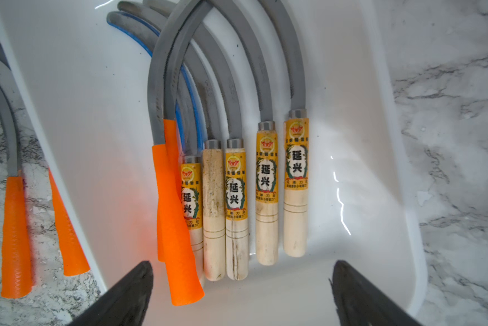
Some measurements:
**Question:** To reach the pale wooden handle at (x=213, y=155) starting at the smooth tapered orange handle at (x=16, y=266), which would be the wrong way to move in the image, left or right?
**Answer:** left

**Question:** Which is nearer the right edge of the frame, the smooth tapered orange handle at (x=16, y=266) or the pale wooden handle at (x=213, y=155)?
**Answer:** the pale wooden handle

